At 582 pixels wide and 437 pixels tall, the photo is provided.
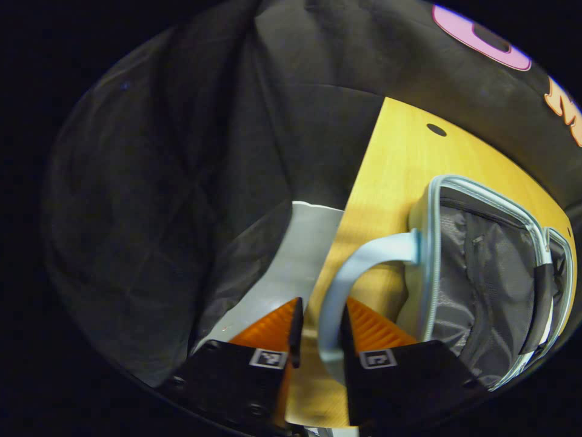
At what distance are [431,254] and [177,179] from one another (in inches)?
16.79

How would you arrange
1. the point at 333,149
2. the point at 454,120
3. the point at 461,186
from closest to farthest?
the point at 461,186
the point at 454,120
the point at 333,149

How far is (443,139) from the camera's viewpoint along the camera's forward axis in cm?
27.9

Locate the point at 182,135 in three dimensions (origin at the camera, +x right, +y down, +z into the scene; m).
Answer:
(-0.219, -0.178, 0.302)

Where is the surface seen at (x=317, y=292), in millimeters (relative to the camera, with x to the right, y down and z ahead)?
(22, 74, 159)

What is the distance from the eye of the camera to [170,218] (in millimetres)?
361

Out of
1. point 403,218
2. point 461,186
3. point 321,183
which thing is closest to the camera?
point 461,186

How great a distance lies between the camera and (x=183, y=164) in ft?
1.129

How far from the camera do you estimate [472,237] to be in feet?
0.425

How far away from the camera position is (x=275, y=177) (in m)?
0.670

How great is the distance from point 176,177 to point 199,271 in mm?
321

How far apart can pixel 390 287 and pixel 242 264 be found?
2.072 ft

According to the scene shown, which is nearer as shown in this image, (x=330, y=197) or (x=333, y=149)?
(x=333, y=149)

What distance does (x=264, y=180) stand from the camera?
2.080ft

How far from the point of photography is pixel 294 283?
0.750m

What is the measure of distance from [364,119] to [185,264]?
667mm

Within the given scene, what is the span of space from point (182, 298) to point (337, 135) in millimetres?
721

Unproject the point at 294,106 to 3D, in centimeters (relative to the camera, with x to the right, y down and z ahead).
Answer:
(-0.5, -36.3, 47.3)

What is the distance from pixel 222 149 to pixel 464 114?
0.646 m

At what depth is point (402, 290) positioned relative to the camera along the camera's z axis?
14.3 cm

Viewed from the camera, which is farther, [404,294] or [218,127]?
[218,127]

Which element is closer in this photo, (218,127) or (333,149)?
(218,127)

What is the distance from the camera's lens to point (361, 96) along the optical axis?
1.305 ft
